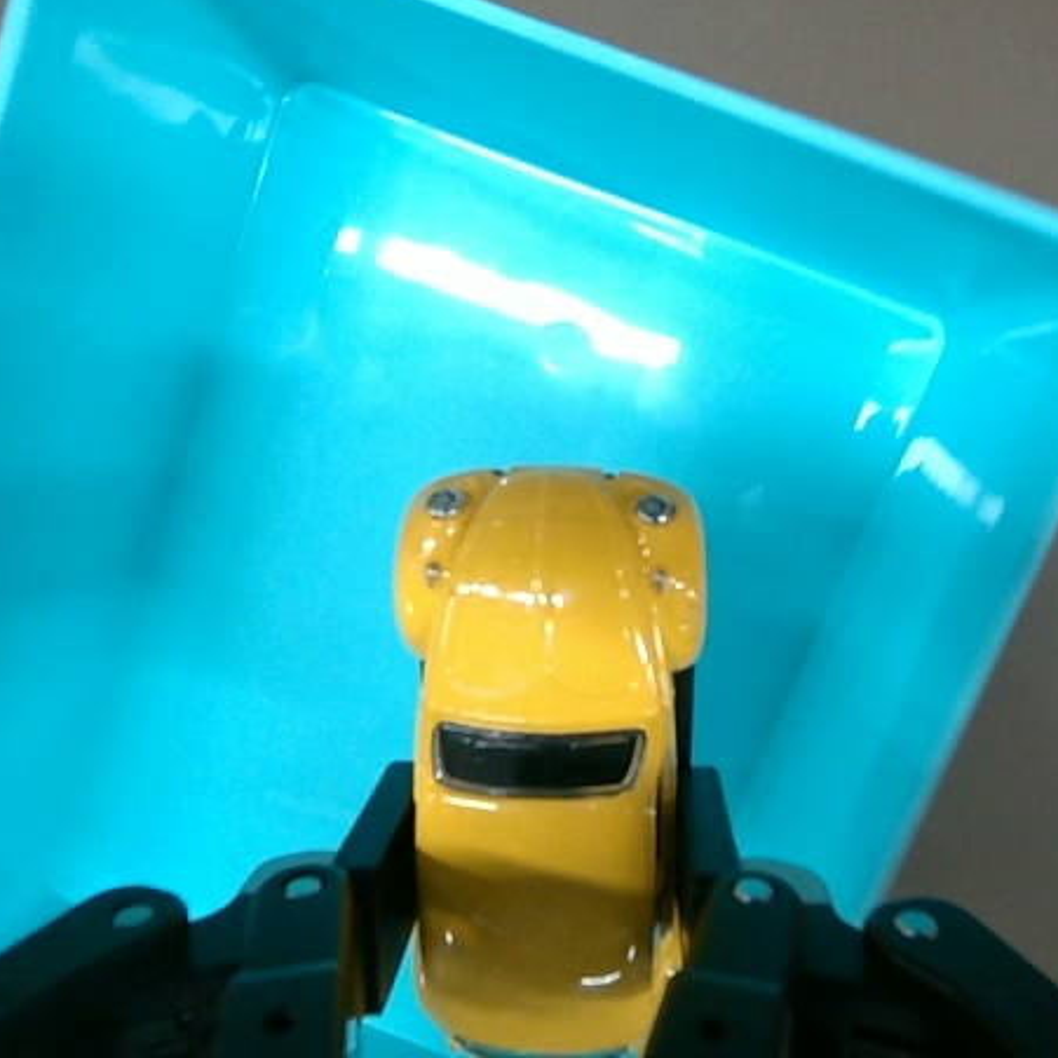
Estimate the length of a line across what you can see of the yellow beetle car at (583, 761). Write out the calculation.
Real size ~ 3.8 cm
Opposite edges: (416, 761), (676, 761)
Apparent size = 676 - 416 = 260 px
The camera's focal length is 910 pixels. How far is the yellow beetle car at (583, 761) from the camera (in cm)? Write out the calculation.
Depth = focal length * real size / apparent size = 910 * 3.8 / 260 = 13.3 cm
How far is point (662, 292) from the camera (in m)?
0.281
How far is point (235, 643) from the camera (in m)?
0.306
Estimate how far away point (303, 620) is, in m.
0.303
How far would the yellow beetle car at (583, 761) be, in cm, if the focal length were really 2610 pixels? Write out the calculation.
Depth = focal length * real size / apparent size = 2610 * 3.8 / 260 = 38.1 cm
